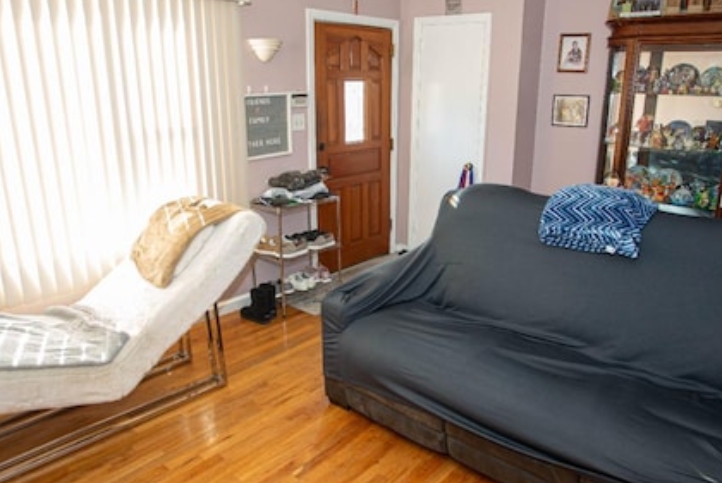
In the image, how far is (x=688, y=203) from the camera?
12.0 ft

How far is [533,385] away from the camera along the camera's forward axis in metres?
2.05

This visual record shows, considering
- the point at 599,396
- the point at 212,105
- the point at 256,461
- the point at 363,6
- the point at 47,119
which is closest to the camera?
the point at 599,396

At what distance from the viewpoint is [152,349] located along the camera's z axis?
8.26 ft

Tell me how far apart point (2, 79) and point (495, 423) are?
276cm

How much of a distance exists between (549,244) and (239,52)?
7.78 ft

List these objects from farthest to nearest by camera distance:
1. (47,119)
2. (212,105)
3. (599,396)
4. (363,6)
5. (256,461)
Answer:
(363,6)
(212,105)
(47,119)
(256,461)
(599,396)

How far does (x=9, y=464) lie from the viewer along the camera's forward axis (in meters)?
2.40

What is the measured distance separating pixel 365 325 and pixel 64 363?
1254 mm

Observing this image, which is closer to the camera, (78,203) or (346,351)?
(346,351)

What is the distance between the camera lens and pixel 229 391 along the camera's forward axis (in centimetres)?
302

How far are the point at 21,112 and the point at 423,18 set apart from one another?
10.1ft

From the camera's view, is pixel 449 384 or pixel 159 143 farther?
pixel 159 143

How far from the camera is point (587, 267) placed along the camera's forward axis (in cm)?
241

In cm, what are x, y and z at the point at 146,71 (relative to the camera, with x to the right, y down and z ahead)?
(-123, -98, 329)

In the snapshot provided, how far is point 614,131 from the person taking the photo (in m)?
3.87

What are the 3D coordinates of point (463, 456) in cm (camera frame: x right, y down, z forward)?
(43, 90, 227)

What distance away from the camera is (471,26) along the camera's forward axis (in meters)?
4.35

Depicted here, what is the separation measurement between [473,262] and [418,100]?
7.99 feet

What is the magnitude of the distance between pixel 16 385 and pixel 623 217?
2539 millimetres

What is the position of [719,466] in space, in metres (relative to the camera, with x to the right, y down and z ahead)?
(1.10, 0.69, 1.61)

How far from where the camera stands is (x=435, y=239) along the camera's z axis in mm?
2985
